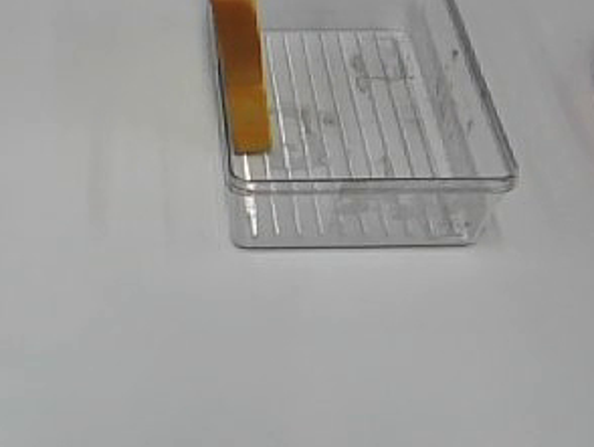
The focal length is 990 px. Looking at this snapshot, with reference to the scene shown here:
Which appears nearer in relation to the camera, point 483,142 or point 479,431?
point 479,431

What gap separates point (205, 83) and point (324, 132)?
0.07 m

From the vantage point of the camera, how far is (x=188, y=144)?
0.53 m

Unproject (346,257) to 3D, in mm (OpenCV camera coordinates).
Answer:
(24, 17, 487)

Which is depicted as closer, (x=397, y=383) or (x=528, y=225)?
(x=397, y=383)

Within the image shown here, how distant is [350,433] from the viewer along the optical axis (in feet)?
1.37

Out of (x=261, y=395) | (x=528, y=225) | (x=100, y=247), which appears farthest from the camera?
(x=528, y=225)

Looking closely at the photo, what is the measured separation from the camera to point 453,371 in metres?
0.45

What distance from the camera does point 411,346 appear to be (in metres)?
0.46

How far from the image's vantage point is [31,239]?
0.47 meters

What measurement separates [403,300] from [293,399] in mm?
79

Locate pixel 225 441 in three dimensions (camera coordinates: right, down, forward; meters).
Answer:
(-0.029, 0.090, 0.407)

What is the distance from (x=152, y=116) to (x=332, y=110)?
100 mm

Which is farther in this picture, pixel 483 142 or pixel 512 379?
pixel 483 142

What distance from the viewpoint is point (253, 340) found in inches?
17.54

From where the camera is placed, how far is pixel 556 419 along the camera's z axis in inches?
17.21

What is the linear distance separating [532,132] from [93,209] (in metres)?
0.24

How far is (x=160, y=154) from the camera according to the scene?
0.52 m

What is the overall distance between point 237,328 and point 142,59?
200 mm

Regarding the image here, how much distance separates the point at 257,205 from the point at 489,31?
23.1 centimetres

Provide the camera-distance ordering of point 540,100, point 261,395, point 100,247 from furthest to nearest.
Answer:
point 540,100 → point 100,247 → point 261,395

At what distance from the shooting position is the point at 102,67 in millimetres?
565

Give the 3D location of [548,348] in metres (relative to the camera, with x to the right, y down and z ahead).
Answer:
(0.112, 0.057, 0.464)
